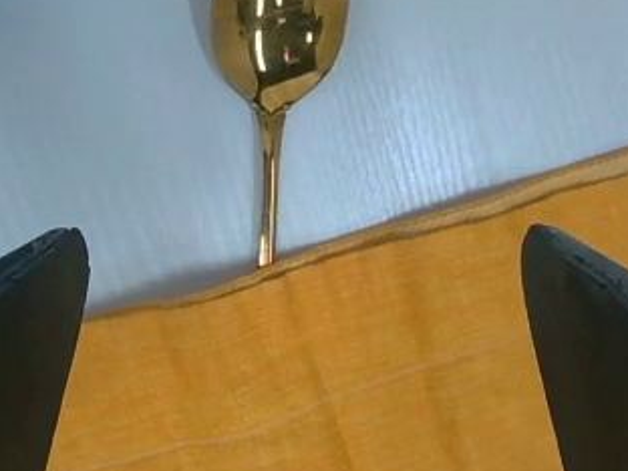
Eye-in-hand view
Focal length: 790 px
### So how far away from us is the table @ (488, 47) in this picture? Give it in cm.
~26.3 cm

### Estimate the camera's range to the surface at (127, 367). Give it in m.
~0.253 m

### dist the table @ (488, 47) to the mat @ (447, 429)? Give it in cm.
~13.3 cm

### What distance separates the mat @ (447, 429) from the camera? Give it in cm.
~28.2 cm

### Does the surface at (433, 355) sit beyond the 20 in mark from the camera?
No

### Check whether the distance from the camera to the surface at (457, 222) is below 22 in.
Yes

